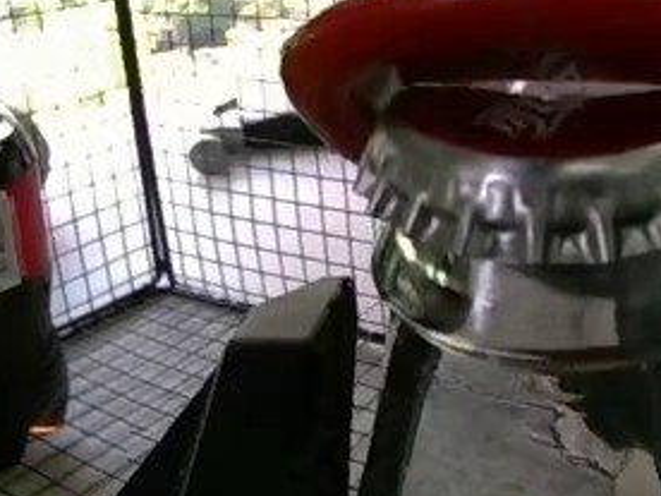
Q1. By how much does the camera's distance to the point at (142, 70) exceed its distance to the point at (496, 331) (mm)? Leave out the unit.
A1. 387

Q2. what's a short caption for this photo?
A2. metal bottle cap up close by a wire basket

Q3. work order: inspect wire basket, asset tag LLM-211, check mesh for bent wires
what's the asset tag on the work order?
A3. LLM-211

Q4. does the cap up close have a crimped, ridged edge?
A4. yes, it does

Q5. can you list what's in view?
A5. a crimped metal cap, a dark bottle-like object with a red band, black wire mesh, black gripper fingers, a small grey wheel

